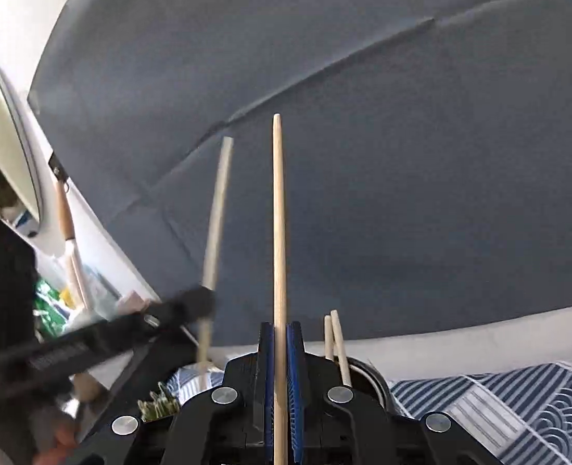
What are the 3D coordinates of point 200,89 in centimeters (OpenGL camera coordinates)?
(-8.3, 14.2, -28.6)

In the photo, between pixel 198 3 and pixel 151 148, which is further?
pixel 151 148

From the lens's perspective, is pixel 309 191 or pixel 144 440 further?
pixel 309 191

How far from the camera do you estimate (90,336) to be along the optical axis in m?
0.112

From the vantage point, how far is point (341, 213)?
30.4cm

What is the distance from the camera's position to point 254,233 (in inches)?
14.39

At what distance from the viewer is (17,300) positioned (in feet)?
0.490

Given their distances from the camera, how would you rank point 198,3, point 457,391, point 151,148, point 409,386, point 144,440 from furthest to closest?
point 151,148 > point 409,386 > point 457,391 > point 198,3 > point 144,440

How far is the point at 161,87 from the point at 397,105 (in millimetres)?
240

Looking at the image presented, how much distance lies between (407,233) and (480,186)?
0.084 meters

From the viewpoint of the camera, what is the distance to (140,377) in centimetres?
51.5

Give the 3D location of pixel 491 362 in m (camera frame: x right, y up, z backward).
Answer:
(0.225, -0.135, -0.274)

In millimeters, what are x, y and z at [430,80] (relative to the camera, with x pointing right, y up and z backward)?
(108, 115, -203)

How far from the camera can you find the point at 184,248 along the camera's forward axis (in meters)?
0.444

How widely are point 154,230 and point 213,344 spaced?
0.269 metres

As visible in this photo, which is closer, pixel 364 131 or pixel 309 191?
pixel 364 131

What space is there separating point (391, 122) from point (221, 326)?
430mm

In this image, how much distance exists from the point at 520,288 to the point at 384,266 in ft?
0.498

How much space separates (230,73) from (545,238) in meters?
0.325

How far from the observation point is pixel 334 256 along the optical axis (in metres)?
0.338

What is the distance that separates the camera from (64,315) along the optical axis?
76.2 cm

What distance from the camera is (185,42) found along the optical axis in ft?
0.857

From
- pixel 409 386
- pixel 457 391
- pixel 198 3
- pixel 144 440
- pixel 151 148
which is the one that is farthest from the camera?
pixel 151 148
